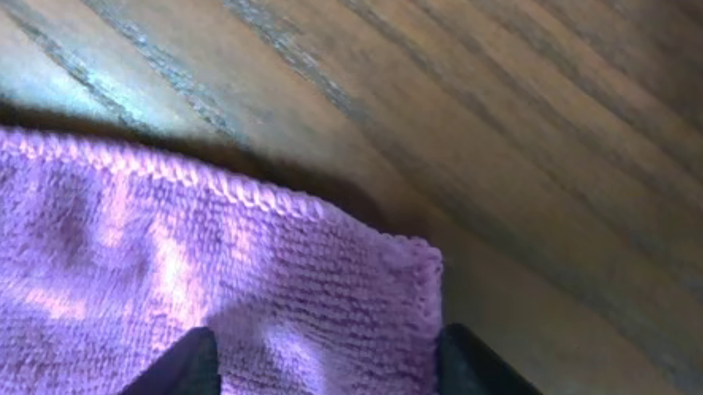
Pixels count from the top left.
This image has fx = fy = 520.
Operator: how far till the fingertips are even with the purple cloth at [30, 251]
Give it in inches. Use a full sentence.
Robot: Projected onto the approach axis, the distance from the fingertips to the purple cloth comes to 0.3 inches.
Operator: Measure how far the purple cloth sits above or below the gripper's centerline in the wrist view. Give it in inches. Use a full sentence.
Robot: From the hand camera's perspective, the purple cloth is offset from the gripper centerline by 0.7 inches up.
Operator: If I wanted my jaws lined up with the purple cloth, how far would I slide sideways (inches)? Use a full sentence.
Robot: The lateral move that lines the hand up with the purple cloth is 2.1 inches left.
